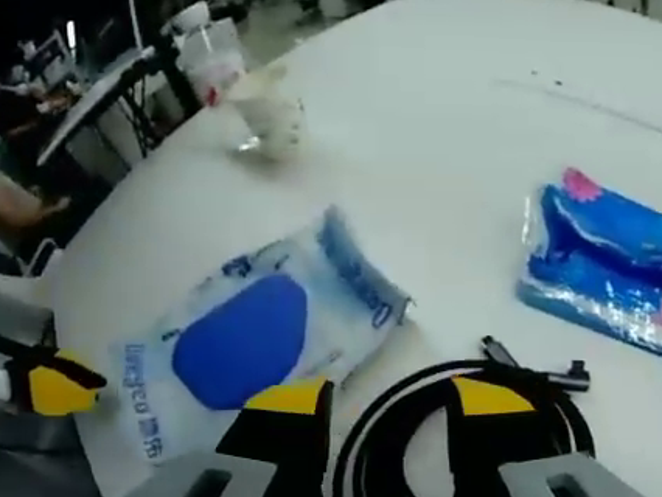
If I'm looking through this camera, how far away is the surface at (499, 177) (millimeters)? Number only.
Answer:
221
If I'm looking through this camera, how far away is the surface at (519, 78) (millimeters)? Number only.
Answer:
294
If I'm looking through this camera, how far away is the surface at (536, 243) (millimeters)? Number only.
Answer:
169
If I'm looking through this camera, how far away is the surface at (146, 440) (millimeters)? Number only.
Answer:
171
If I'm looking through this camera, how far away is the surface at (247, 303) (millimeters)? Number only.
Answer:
217
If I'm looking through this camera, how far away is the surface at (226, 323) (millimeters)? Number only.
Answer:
214
